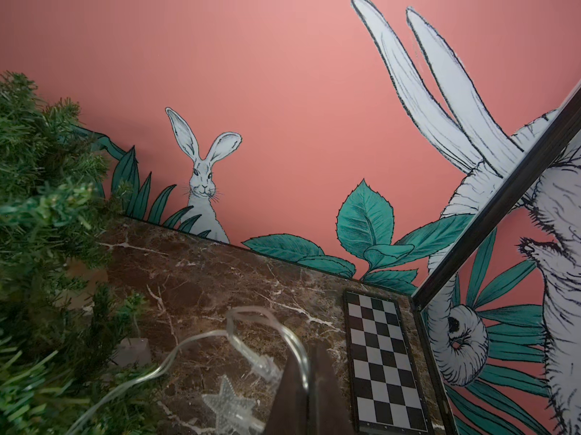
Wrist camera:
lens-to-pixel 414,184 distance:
21.8 in
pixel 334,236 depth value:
25.9 in
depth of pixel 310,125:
20.6 in
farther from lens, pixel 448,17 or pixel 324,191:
Pixel 324,191
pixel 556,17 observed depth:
14.7 in
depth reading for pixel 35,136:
12.1 in
